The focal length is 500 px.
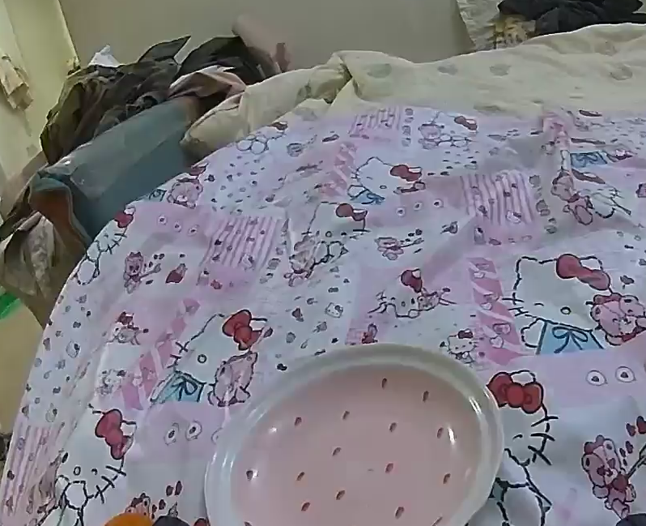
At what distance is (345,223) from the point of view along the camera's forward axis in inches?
22.95

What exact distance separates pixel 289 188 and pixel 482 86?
0.596m

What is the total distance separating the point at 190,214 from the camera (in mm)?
662

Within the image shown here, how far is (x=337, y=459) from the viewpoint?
12.83 inches

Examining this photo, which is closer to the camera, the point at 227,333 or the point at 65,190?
the point at 227,333

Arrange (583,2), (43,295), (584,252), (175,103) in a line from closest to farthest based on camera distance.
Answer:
1. (584,252)
2. (43,295)
3. (175,103)
4. (583,2)

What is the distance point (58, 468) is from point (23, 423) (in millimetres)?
147

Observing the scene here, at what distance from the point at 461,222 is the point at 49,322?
483 mm

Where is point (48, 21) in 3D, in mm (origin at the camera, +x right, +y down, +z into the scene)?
(-2024, -1862, 2947)

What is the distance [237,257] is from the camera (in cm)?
60.4

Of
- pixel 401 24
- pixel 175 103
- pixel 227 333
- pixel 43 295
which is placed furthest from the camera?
pixel 401 24

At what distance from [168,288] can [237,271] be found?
0.084 metres

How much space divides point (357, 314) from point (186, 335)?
0.588 ft

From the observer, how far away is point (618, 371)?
29.6cm

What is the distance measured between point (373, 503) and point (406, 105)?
74.9 cm

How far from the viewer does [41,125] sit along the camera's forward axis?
2889mm

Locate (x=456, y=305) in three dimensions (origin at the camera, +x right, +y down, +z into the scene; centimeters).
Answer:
(11.6, 3.6, 42.3)

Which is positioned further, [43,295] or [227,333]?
[43,295]

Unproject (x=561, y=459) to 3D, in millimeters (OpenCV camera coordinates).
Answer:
(142, 114, 257)

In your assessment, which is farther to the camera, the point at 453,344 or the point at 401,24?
the point at 401,24

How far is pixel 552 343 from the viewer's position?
344 mm

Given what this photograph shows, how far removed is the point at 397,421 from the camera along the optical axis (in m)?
0.341

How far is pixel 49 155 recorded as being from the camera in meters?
1.005
